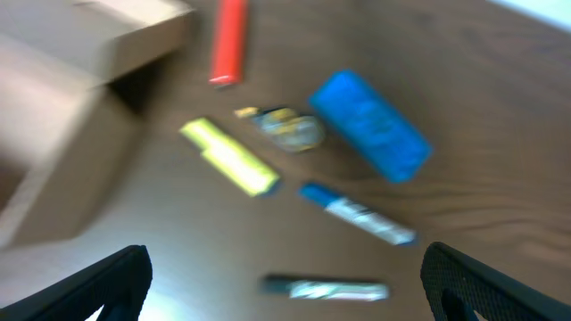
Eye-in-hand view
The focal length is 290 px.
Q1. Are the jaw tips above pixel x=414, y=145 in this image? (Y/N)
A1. N.

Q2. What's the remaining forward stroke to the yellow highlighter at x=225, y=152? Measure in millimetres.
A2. Close to 215 millimetres.

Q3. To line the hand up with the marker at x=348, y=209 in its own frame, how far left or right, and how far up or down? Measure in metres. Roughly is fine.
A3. Shift 0.07 metres right and 0.11 metres down.

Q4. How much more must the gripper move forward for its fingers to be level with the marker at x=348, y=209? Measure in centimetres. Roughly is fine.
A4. 20 centimetres or so.

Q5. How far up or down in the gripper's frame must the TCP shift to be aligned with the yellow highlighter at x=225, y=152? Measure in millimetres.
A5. You'd move 52 millimetres down.

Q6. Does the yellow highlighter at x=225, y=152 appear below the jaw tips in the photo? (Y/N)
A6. N.

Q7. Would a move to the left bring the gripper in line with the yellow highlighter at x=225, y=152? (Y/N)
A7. Y

